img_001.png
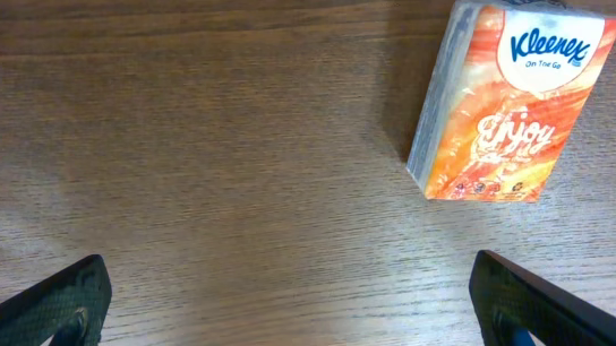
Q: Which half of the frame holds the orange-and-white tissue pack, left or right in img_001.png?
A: Right.
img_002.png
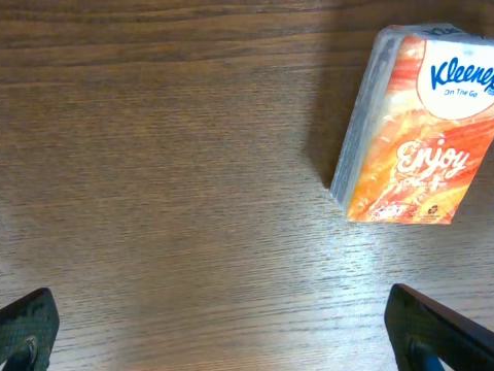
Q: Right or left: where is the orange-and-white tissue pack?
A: Right.
